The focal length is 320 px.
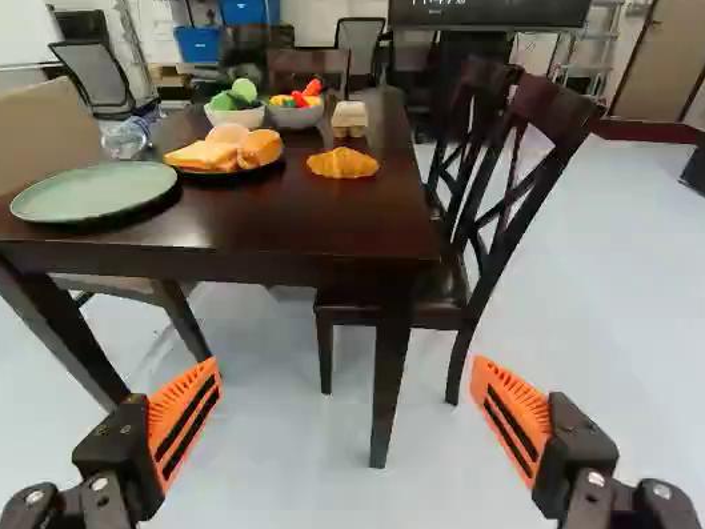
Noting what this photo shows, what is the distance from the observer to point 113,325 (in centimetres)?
123.9

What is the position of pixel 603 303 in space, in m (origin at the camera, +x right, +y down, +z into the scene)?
(1.092, 0.171, 1.395)

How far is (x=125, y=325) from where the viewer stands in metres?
1.244

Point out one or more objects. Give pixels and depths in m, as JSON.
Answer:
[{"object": "door", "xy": [675, 43], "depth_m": 3.712}, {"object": "dark tabletop", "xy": [293, 231], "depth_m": 0.486}, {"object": "green plate", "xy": [93, 192], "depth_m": 0.587}, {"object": "pale floor", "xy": [627, 355], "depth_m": 1.157}]

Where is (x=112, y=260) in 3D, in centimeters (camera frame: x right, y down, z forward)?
(-35.0, -0.5, 45.8)

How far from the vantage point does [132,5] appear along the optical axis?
333.4 centimetres

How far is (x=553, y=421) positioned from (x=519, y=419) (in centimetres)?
1.6

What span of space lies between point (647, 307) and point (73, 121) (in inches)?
88.92

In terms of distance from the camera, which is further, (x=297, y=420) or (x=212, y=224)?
(x=297, y=420)

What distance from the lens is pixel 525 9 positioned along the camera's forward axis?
114.92 inches

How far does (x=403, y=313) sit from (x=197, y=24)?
4.891 m

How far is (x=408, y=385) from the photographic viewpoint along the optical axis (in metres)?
1.034

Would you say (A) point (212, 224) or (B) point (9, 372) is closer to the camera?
(A) point (212, 224)

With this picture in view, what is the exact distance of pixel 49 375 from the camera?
1039 millimetres

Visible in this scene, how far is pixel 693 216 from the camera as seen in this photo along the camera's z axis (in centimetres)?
210.1

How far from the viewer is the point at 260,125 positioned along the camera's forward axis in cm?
93.1

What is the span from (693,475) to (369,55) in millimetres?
3610

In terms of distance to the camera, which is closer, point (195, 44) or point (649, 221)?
point (649, 221)
